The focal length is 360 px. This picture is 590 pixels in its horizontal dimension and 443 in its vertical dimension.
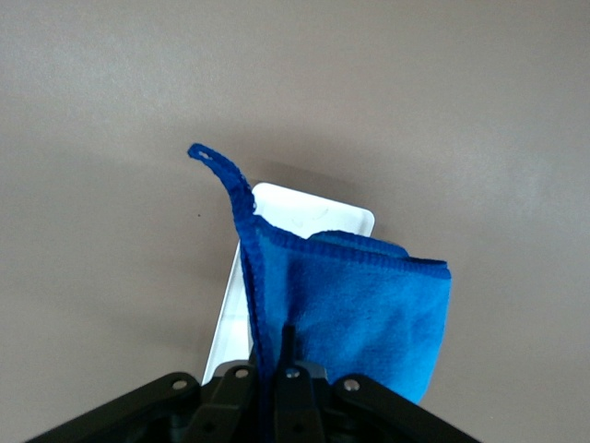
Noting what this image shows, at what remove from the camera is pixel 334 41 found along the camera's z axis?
0.28 meters

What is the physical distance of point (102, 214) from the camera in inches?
11.05

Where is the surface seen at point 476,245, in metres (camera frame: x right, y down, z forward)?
(0.173, 0.020, 0.345)

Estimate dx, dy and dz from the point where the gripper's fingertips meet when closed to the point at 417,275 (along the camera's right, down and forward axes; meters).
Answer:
(0.069, -0.038, 0.011)

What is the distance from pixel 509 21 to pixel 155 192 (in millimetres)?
325

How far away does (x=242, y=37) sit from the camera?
266 millimetres

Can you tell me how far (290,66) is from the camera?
276 mm

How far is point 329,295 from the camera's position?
0.511ft

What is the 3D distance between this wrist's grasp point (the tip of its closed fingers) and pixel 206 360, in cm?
18.9

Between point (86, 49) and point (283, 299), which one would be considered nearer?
point (283, 299)

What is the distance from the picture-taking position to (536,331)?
38.3 cm

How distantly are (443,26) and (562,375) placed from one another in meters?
0.40

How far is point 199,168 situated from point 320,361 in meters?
0.19

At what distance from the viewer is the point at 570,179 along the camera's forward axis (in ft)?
1.13

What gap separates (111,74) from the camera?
0.844 ft

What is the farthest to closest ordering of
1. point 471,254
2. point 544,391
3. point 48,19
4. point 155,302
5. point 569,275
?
point 544,391, point 569,275, point 471,254, point 155,302, point 48,19

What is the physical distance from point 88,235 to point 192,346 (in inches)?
5.10

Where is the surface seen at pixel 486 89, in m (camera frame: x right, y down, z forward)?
(0.164, -0.118, 0.308)

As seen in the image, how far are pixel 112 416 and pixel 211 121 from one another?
226 mm

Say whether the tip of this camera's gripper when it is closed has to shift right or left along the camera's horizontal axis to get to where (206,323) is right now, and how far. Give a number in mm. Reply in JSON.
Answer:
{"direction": "left", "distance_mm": 71}

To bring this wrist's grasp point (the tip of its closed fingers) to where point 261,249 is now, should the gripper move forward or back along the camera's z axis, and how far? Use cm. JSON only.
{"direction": "back", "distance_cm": 2.1}

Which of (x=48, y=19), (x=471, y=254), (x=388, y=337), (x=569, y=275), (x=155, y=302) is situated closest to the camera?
(x=388, y=337)

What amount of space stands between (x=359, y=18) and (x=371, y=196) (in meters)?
0.14

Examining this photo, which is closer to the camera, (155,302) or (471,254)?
(155,302)

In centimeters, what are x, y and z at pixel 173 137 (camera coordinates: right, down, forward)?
(-9.6, -6.8, 27.6)

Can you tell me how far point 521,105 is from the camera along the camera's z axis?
31.7 cm

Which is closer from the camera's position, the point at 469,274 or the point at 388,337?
the point at 388,337
